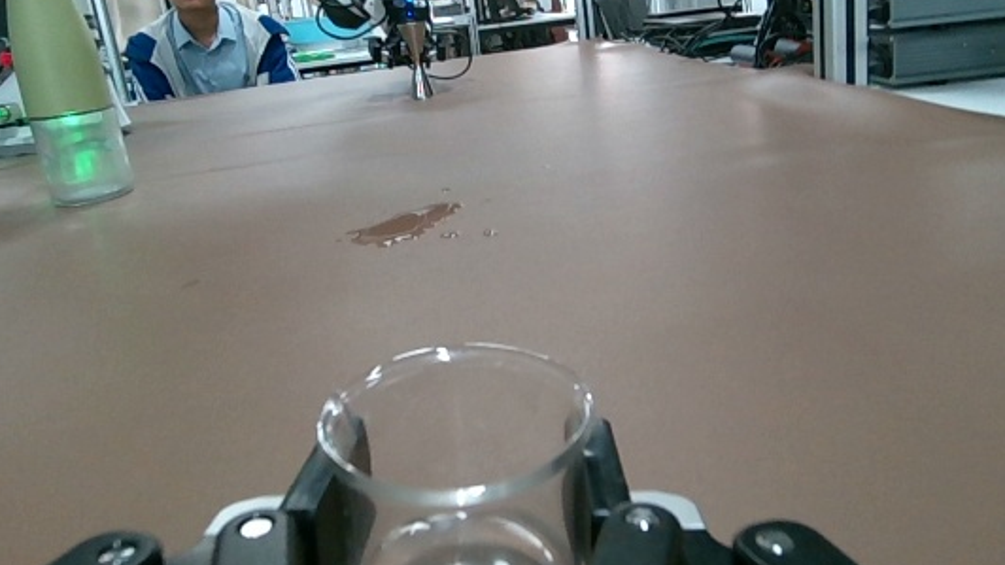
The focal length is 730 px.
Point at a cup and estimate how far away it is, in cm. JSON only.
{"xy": [469, 533], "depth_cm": 12.7}
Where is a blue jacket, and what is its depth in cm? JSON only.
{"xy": [150, 55], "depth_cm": 207.4}
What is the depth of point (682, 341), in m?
0.292
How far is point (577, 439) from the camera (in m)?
0.133
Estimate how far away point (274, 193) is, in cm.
63.2
